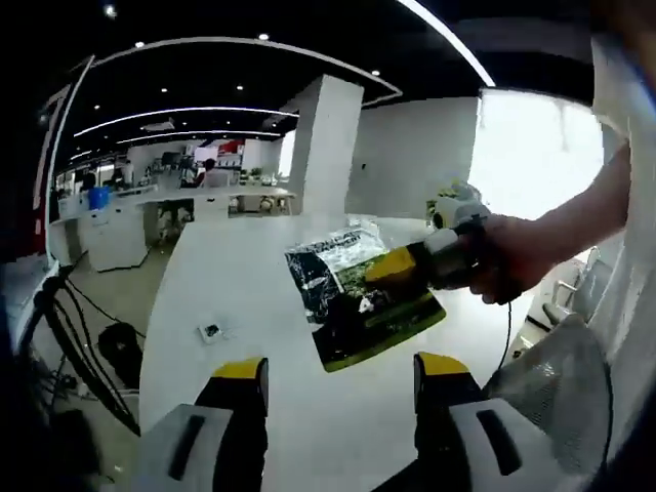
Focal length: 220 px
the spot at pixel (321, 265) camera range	21.1 cm
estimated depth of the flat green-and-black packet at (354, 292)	18.8 cm
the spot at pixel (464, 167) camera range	228.0 cm
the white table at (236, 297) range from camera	41.2 cm
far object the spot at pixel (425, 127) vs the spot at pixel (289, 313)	The spot at pixel (425, 127)
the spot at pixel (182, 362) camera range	23.1 cm
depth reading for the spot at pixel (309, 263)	21.5 cm
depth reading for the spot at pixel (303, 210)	290.5 cm
